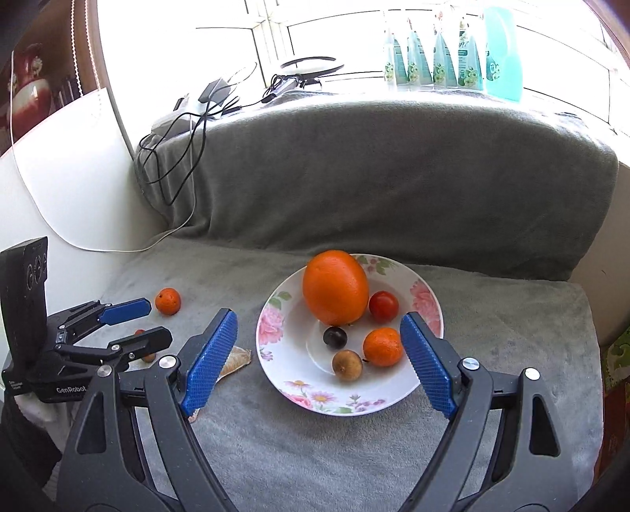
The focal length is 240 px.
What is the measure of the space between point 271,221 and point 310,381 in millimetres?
245

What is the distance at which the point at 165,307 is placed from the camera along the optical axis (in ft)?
0.95

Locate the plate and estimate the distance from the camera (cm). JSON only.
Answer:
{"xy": [394, 398], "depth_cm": 15.5}

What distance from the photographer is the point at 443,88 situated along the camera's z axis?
428 millimetres

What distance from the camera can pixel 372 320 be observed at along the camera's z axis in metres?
0.24

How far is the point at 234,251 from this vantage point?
0.38 m

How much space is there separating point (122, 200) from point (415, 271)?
585 millimetres

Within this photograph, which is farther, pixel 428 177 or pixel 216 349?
pixel 428 177

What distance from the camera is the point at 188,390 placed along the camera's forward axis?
0.197 ft

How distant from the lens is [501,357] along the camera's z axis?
0.17 m

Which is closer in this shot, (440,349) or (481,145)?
(440,349)

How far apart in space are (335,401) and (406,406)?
6.5 centimetres

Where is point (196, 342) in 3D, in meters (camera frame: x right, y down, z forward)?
(-0.048, 0.037, 0.083)

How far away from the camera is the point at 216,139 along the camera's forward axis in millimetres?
300

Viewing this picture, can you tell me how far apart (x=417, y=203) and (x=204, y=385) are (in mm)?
265

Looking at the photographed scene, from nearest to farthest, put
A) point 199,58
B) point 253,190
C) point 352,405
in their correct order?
point 352,405 < point 253,190 < point 199,58

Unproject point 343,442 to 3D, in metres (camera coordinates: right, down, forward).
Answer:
(0.022, 0.163, 0.156)

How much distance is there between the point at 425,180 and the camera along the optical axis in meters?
0.24
